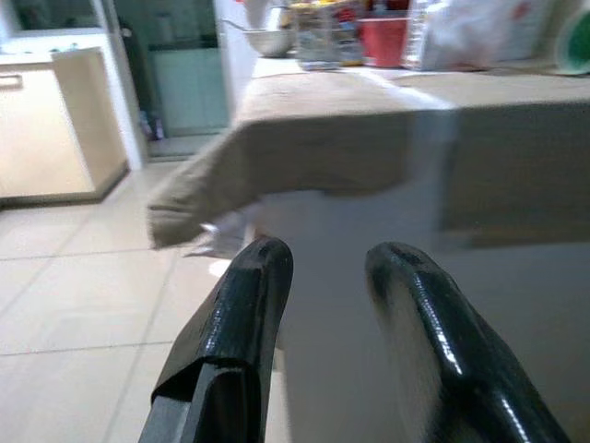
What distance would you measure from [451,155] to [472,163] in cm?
3.0

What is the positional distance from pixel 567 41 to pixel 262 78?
1.588 feet

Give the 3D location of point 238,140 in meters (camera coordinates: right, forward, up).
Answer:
(-0.059, 0.369, 0.078)

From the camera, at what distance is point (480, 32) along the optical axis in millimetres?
617

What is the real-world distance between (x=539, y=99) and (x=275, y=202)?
0.317 m

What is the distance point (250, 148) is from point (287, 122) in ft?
0.149

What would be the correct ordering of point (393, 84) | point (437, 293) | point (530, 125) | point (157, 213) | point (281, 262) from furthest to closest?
point (393, 84) → point (530, 125) → point (157, 213) → point (281, 262) → point (437, 293)

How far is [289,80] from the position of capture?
60.3 centimetres

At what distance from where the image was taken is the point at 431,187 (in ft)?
1.413

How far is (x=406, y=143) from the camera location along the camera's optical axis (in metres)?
0.397

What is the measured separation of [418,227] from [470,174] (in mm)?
86

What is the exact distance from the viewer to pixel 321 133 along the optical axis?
1.247 feet

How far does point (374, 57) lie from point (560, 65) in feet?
1.011

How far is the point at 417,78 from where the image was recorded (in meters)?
0.579

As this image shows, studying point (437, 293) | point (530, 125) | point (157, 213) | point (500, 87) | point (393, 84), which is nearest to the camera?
point (437, 293)

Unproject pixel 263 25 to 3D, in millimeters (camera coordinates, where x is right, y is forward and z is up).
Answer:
(-93, 1002, 526)

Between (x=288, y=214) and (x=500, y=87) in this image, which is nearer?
(x=288, y=214)

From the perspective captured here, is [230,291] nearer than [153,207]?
Yes

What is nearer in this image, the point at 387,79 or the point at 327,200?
the point at 327,200

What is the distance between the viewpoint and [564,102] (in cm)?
40.0

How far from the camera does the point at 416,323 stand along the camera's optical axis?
2.72 inches

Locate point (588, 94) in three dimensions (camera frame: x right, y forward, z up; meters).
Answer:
(0.333, 0.419, 0.142)

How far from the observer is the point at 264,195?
0.413 meters
